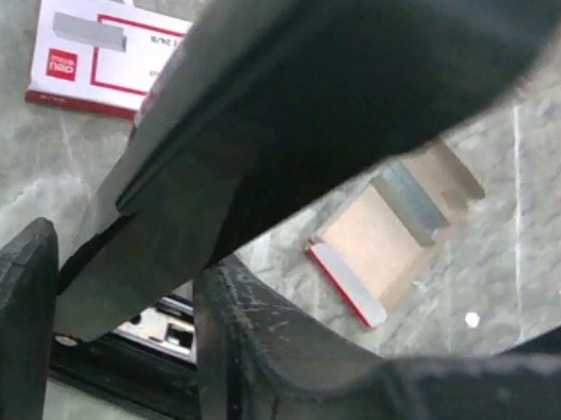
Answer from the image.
How big is the depth gap between pixel x=44, y=245 and pixel x=416, y=60?
Approx. 6.3 cm.
How big is the depth gap between pixel x=215, y=278 and pixel x=554, y=377?
Approx. 7.4 cm.
How big is the depth gap between pixel x=29, y=12 and pixel x=35, y=299?
Approx. 9.4 cm.
Need depth of pixel x=263, y=89 from the camera.
Approx. 6.7 cm.
What distance is there between pixel x=263, y=89 and pixel x=416, y=60?
Approx. 1.6 cm.
